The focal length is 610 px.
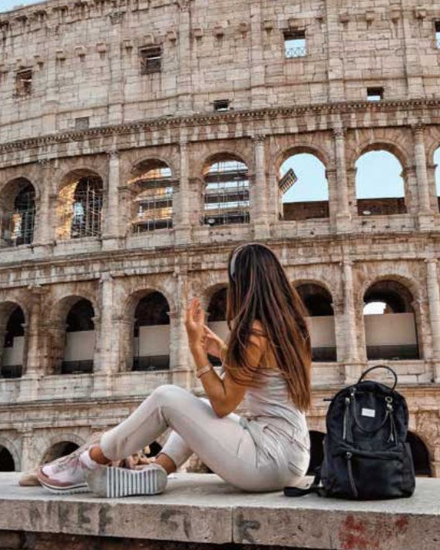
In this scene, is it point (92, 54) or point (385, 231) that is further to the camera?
point (92, 54)

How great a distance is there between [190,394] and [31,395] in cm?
1592

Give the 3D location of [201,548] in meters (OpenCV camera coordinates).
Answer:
(-0.10, 1.49, 3.41)

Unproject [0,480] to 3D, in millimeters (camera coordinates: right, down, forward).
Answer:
(-1828, 1712, 5324)

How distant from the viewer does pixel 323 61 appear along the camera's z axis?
18787 millimetres

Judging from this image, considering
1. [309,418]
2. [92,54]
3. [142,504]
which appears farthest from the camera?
[92,54]

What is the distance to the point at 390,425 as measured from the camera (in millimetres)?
3461

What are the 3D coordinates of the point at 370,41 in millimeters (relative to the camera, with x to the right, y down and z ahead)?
(4750, -7389, 18672)

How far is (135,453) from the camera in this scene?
3.98m

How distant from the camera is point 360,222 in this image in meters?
17.4

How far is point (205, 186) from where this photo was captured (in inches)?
794

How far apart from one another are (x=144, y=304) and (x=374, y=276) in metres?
7.84

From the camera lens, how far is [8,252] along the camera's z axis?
790 inches

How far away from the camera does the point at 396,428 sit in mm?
3469

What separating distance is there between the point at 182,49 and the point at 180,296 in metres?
8.17

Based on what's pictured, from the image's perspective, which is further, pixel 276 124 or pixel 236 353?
pixel 276 124

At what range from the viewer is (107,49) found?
20549 millimetres

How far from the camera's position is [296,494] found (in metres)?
3.60

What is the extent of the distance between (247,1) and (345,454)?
1903 cm

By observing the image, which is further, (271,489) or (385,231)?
(385,231)

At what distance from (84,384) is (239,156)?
8.22m

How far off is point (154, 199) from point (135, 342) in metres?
6.45

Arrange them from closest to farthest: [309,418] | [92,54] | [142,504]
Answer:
[142,504], [309,418], [92,54]
